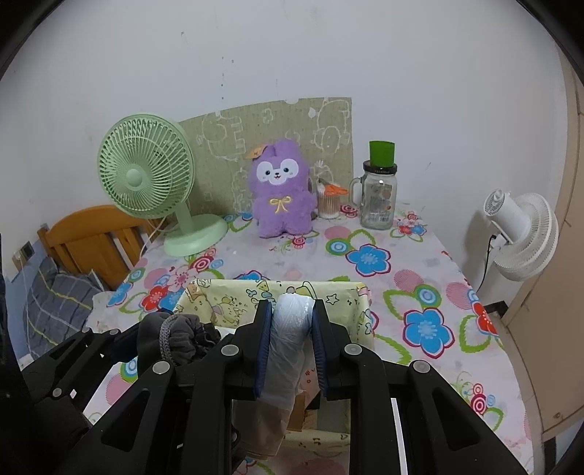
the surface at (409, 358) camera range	8.8 inches.
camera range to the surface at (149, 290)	14.9 inches.
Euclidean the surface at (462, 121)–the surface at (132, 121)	30.2 inches.
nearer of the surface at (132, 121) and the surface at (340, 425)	The surface at (340, 425).
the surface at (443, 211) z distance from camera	22.4 inches.
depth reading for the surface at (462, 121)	16.0 inches.
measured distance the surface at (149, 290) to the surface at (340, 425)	15.8 inches.
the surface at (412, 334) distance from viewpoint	9.9 inches.
